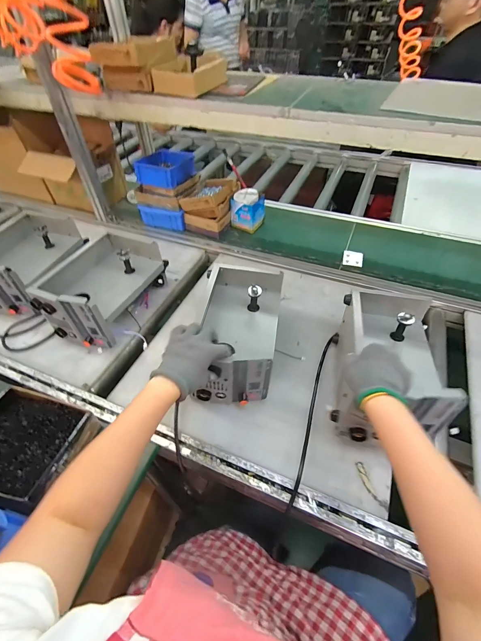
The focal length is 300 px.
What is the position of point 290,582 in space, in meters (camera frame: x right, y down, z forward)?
(0.096, 0.509, 0.555)

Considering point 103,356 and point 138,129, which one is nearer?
point 103,356

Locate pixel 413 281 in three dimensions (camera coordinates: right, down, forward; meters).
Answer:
(0.511, -0.111, 0.904)

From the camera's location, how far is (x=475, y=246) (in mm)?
998

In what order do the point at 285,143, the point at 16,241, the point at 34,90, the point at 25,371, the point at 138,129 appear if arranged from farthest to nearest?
the point at 285,143, the point at 138,129, the point at 34,90, the point at 16,241, the point at 25,371

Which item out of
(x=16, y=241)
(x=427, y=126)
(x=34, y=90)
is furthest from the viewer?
(x=34, y=90)

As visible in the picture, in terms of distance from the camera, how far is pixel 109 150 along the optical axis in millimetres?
1145

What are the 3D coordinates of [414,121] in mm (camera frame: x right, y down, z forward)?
(351, -399, 638)

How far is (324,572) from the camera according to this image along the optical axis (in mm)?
586

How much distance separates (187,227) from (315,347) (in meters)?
0.65

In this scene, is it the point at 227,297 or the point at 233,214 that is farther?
the point at 233,214

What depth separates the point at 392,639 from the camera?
484mm

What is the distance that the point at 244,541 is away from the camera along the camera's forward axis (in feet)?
2.08

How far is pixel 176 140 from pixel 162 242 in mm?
1014

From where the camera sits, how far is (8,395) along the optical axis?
595 mm

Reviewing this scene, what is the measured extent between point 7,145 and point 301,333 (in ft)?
4.87

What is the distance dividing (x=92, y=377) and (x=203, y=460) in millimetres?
335

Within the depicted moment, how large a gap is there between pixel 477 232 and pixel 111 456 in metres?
1.33

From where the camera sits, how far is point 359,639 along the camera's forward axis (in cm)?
46.3

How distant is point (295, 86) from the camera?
0.81 m

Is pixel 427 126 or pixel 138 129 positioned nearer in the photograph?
pixel 427 126

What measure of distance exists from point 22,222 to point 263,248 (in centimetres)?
73.1

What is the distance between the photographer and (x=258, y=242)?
1.05 m
